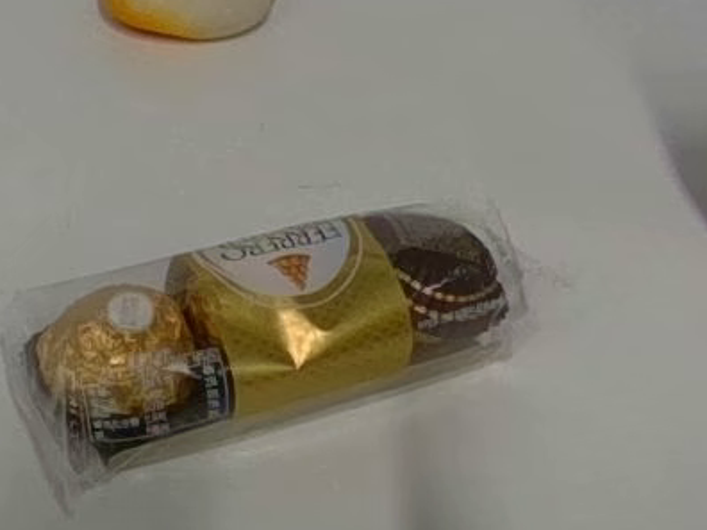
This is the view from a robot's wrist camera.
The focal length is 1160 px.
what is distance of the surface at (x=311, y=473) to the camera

9.8 inches

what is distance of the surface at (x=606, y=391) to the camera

11.0 inches

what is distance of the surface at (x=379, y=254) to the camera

10.2 inches

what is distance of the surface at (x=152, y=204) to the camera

12.8 inches

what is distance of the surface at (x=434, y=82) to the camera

15.5 inches

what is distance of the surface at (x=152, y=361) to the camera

9.4 inches

